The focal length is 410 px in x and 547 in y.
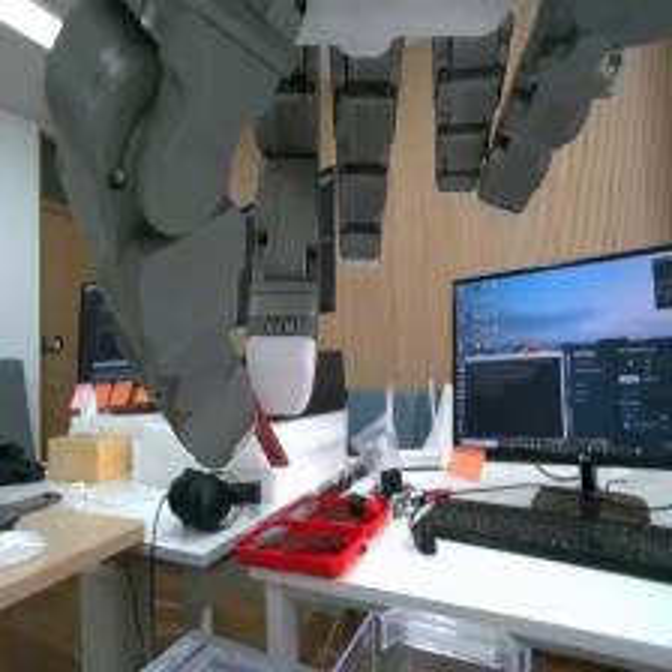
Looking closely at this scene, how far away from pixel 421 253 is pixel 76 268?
3344 millimetres

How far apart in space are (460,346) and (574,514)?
357mm

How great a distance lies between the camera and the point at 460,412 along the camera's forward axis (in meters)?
0.976

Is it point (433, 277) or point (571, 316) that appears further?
point (433, 277)

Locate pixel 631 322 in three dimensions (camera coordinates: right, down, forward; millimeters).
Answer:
(576, -18, 807)

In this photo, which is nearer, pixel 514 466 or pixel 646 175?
pixel 514 466

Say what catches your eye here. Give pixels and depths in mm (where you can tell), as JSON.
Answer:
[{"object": "thin dark red pcb board", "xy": [271, 436]}, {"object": "keyboard", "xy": [550, 538], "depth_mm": 693}, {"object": "container", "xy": [436, 637], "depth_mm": 274}]

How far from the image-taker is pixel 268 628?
705 mm

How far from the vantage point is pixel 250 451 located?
1002 mm

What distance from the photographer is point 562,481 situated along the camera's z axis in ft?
3.254

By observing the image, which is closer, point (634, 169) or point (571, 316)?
point (571, 316)

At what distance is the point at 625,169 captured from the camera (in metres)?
2.246

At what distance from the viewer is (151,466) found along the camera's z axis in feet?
4.219

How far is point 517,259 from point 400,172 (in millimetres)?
899

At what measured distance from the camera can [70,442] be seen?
1.324 metres

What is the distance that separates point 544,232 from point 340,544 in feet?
7.226

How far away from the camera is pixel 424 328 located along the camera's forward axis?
2.721m

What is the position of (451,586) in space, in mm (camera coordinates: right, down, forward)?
(164, 280, 604)
